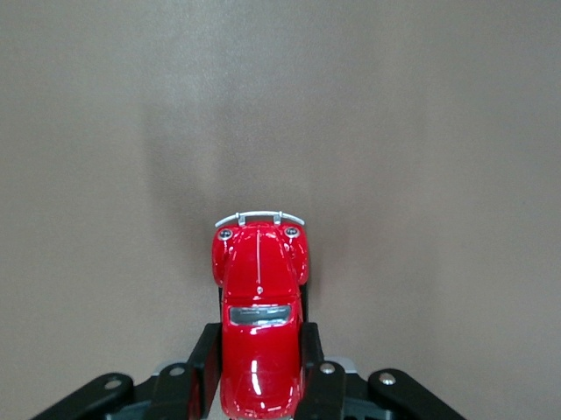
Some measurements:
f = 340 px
Q1. Check the photo: how much farther is the spot at pixel (465, 296) than the red beetle toy at pixel (261, 315)?
Options: 3.7 centimetres | 2.0 centimetres
A1. 3.7 centimetres

Q2. Looking at this photo, what's the depth of the spot at pixel (297, 202)?
Options: 32.6 centimetres | 64.9 centimetres | 8.2 centimetres | 16.4 centimetres
A2. 16.4 centimetres

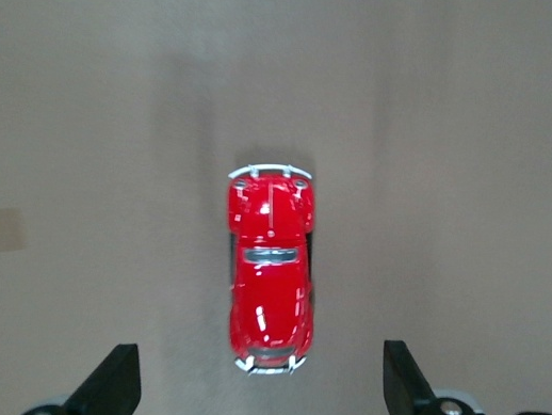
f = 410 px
Q3. Looking at this photo, what's the depth of the spot at pixel (532, 155)?
Options: 22.5 centimetres | 47.2 centimetres
A3. 22.5 centimetres

